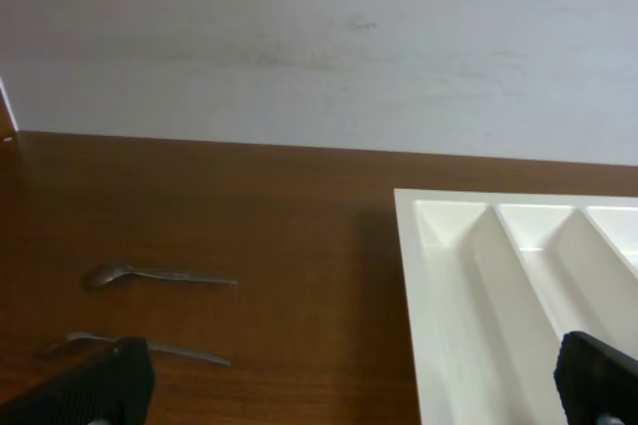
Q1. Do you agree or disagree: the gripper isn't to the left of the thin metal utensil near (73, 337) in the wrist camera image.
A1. agree

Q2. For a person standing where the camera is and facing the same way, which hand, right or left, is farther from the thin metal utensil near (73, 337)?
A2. right

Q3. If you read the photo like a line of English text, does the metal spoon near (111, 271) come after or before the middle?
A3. before

